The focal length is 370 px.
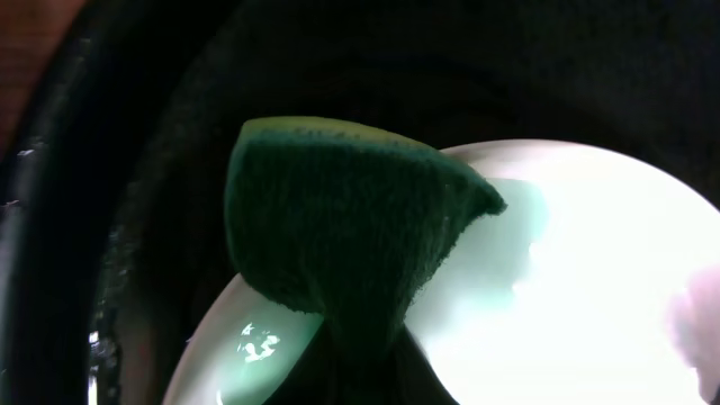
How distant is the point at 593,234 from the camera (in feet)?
0.35

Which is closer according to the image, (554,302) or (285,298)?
(285,298)

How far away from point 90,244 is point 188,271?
0.96 inches

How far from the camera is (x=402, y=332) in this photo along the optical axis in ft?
0.26

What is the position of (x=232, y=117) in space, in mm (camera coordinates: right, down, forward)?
(-34, -23, 96)

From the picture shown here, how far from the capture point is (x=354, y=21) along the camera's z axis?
97 mm

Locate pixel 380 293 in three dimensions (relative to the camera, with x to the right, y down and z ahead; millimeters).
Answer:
(4, 19, 76)

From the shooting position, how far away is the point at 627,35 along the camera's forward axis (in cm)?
10.8

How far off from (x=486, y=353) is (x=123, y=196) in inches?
4.46

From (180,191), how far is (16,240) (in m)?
0.04

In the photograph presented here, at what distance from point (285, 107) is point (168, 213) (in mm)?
42

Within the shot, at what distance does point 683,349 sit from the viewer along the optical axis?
11.7 cm

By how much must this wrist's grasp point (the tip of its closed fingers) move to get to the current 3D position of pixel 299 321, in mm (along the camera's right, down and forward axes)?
(-17, 0, 10)

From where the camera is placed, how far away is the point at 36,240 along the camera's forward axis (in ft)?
0.28

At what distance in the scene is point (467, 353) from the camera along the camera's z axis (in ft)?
0.37

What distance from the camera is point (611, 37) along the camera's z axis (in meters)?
0.11

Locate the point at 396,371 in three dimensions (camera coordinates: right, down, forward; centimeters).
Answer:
(0.6, 3.0, 6.5)

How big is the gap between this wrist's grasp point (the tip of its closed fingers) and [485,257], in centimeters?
4.2

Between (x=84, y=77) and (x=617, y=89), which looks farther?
(x=617, y=89)

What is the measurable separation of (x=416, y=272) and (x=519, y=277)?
4.8 cm

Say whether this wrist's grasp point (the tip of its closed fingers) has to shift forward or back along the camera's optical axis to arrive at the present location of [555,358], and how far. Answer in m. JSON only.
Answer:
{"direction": "forward", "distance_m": 0.020}

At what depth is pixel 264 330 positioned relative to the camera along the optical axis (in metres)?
0.10

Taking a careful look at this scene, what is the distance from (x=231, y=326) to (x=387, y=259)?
0.186ft

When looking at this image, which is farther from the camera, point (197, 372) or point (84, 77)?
point (197, 372)

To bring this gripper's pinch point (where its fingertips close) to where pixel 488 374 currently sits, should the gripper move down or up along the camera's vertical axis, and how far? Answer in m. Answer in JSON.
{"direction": "down", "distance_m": 0.020}
